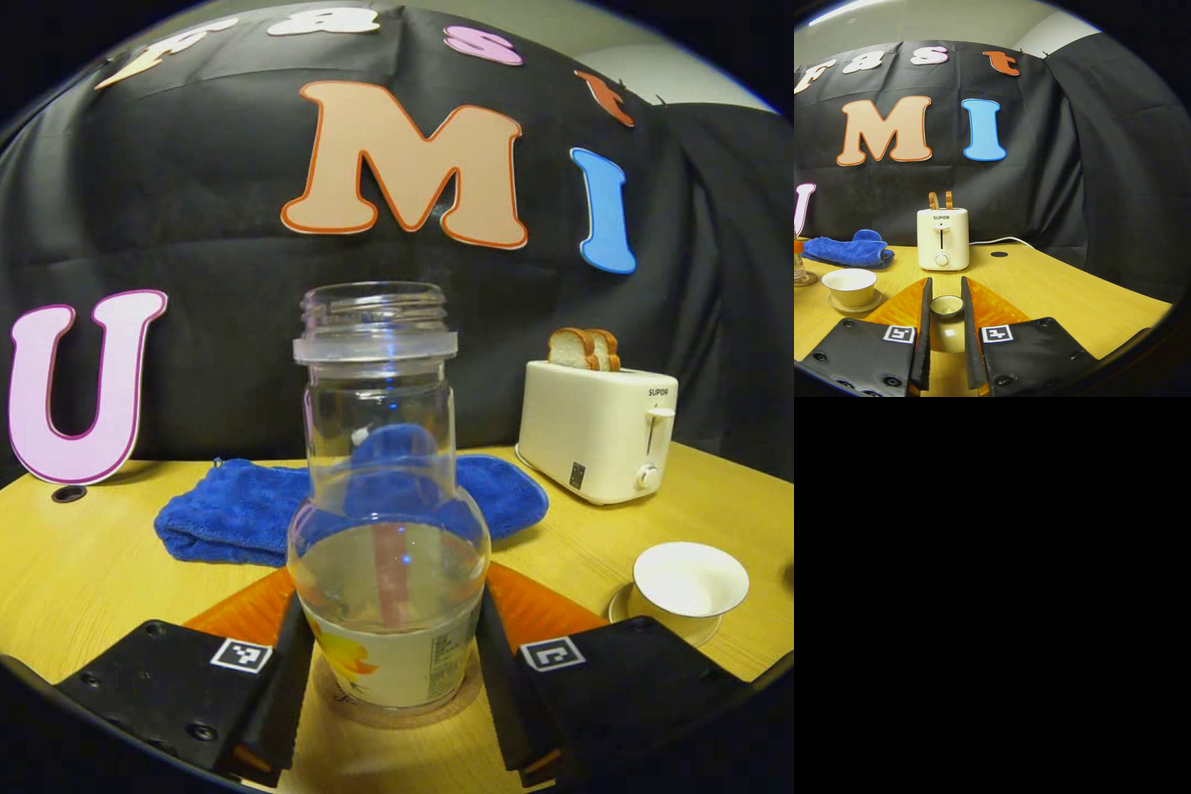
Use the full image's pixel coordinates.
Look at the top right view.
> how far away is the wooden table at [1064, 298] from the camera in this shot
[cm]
25.1 cm.
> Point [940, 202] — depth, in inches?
24.8 in.
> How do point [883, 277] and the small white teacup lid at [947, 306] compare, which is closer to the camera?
The small white teacup lid at [947, 306].
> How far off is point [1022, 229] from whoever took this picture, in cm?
69.1 cm.
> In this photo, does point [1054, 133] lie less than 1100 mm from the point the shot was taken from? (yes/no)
Yes.
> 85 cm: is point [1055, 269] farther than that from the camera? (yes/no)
No.
